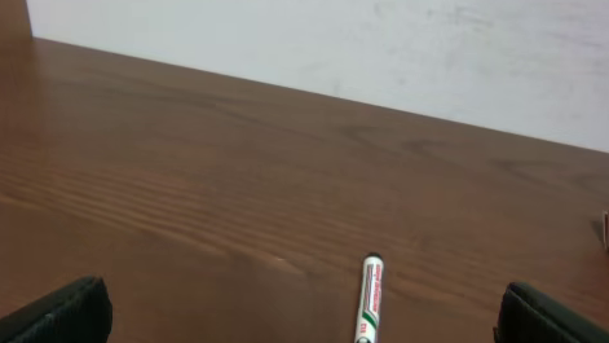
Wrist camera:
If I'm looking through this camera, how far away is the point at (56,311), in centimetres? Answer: about 7.7 cm
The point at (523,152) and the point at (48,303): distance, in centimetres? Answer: about 58.5 cm
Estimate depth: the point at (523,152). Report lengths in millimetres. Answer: about 553 mm
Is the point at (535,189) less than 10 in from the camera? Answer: no
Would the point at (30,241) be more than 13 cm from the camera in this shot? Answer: yes
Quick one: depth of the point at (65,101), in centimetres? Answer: about 53.5 cm
